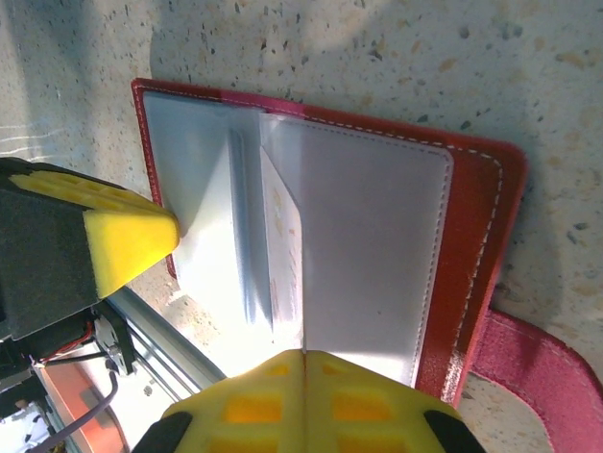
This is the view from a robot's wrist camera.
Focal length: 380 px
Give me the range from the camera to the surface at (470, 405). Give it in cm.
10.6 cm.
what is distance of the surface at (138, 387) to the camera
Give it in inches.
It's roughly 15.4 in from the lens.
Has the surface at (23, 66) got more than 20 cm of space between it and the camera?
yes
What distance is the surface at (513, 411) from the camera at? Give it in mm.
Roughly 97 mm from the viewpoint.
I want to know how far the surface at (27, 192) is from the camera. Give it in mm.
Approximately 129 mm.
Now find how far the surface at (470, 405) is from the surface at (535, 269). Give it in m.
approx 0.048 m
